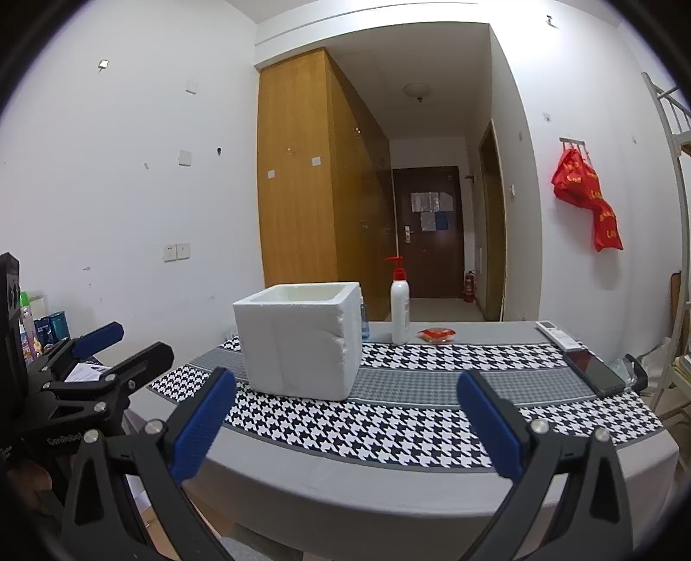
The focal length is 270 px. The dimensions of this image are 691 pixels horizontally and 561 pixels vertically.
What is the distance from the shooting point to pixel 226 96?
1.308 m

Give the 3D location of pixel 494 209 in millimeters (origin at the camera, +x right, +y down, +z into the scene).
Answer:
(1619, -915, 2458)

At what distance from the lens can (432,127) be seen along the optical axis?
3.126 metres

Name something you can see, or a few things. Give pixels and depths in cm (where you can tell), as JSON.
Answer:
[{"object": "dark phone", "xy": [594, 373]}, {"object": "white pump bottle", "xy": [399, 309], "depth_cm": 57.9}, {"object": "white remote", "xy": [557, 334], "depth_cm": 47.7}]

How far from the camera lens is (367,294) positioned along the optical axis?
241.2 centimetres

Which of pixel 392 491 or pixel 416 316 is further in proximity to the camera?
pixel 416 316

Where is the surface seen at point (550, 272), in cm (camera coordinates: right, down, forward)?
(115.7, -12.3, 116.4)

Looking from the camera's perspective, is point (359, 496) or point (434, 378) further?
point (434, 378)

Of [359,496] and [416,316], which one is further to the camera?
[416,316]

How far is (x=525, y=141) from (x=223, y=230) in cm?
196.9

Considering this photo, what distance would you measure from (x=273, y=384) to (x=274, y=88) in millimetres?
2147

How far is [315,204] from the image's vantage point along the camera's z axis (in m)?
1.668

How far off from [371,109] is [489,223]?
6.378 ft

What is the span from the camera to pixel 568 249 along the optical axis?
1.093 meters

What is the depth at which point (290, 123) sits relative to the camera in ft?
5.218

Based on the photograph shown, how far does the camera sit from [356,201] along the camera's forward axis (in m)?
2.104

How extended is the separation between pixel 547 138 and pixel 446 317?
2379 mm

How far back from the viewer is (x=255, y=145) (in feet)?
5.575
